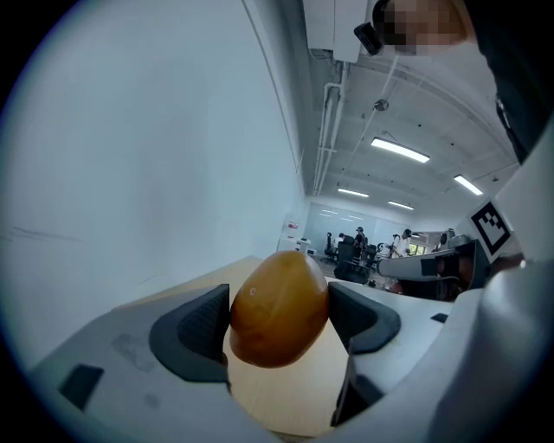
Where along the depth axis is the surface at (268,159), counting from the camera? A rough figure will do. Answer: I'd estimate 3 ft.
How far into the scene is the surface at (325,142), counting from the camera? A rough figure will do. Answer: The camera is 6 ft from the surface at (325,142).
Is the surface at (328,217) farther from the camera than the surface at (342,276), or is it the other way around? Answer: The surface at (328,217).
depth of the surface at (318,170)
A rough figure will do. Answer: The depth is 10 ft.
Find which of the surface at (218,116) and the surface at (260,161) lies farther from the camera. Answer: The surface at (260,161), by depth.
